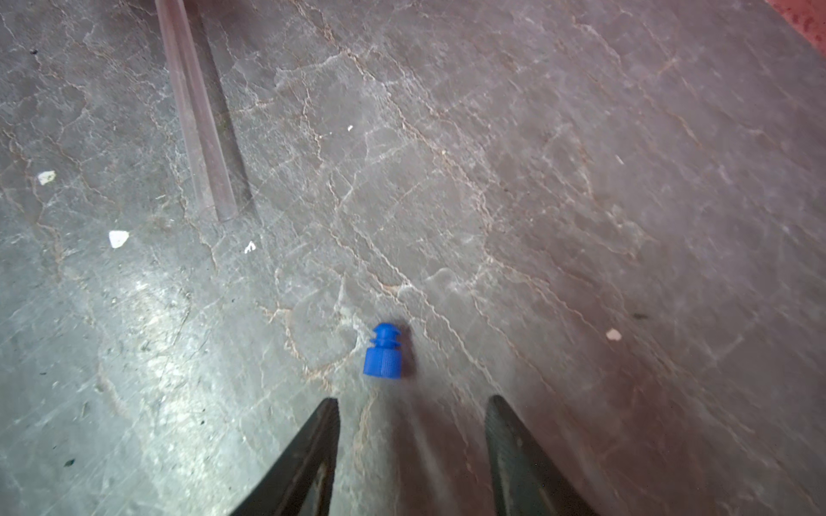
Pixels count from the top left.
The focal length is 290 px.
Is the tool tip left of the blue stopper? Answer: No.
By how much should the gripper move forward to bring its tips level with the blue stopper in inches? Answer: 1 inch.
